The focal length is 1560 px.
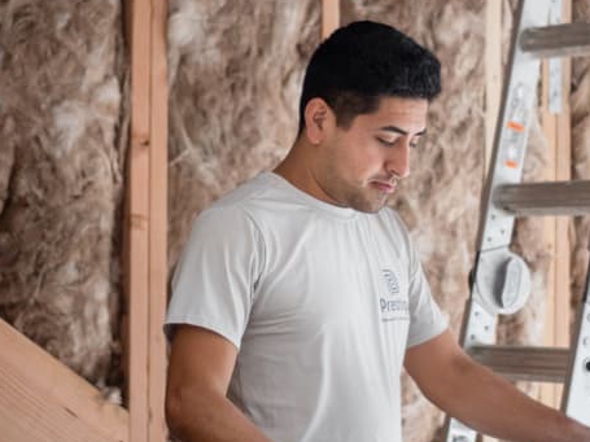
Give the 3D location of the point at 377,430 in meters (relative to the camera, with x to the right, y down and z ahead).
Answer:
(0.14, 0.34, 2.56)

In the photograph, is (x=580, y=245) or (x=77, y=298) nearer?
(x=77, y=298)

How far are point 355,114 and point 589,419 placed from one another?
93cm

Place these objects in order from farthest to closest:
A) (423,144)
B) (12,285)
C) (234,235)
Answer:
(423,144), (12,285), (234,235)

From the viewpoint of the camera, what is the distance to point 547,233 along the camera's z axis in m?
4.70

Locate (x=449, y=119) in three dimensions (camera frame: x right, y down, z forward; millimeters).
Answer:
(447, -293, 4536)

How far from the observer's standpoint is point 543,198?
3.31 metres

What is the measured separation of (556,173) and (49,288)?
1.71 metres

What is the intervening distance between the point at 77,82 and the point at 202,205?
0.46 meters

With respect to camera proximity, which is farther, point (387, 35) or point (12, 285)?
point (12, 285)

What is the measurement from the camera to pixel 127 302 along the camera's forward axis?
3.92 metres

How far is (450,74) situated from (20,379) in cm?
158

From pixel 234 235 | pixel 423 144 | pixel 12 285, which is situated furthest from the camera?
pixel 423 144

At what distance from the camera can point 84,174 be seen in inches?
153

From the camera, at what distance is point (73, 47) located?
388 centimetres

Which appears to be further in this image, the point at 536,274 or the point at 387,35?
the point at 536,274

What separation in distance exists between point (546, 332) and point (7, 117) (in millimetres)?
1825

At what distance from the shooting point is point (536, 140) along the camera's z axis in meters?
4.69

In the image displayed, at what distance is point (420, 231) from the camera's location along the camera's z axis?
14.6ft

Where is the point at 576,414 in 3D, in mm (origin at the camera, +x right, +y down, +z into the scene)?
(562, 386, 3119)

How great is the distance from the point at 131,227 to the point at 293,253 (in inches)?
57.9

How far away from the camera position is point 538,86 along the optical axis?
475cm

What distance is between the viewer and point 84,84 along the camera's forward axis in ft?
12.8
